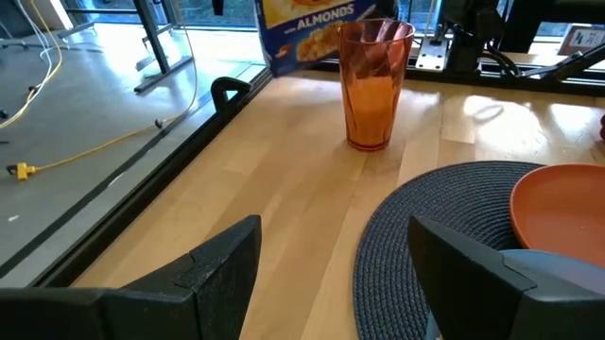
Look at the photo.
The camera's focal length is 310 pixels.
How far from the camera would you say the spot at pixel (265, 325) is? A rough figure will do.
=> about 263 millimetres
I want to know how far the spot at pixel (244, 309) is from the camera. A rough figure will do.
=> about 89 millimetres
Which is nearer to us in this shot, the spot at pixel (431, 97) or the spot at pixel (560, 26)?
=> the spot at pixel (431, 97)
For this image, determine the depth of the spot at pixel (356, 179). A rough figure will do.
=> about 391 millimetres
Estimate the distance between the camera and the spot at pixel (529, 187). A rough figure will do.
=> about 330 millimetres
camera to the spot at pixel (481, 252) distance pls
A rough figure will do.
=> about 75 millimetres
